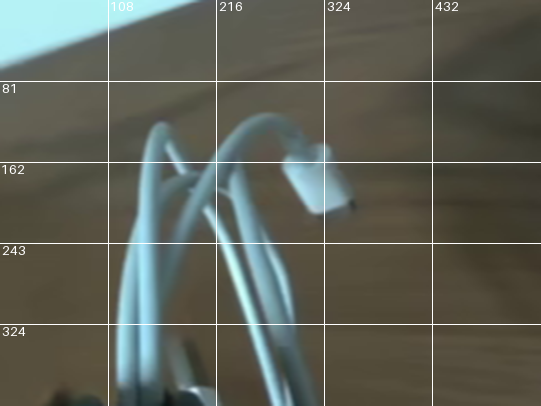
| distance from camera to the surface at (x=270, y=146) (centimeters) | 37.4 |
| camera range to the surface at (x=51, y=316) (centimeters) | 40.6 |
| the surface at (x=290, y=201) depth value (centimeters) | 35.4 |
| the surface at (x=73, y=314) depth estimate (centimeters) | 39.6 |
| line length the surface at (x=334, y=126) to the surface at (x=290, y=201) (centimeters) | 4.3 |
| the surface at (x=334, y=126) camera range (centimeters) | 36.0 |
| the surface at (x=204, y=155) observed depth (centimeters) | 39.3 |
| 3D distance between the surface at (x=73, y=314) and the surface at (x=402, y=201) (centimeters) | 19.2 |
